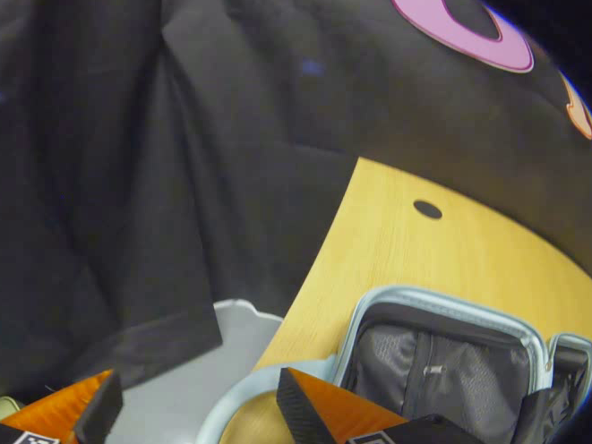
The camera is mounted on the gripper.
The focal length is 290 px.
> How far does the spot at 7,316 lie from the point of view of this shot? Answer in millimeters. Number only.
273
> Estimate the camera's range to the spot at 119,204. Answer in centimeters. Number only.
45.8
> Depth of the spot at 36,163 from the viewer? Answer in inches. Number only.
10.7
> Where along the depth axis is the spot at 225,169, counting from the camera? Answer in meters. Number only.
0.635
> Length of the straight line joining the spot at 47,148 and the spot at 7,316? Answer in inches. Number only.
13.6
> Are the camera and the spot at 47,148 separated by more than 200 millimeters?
yep
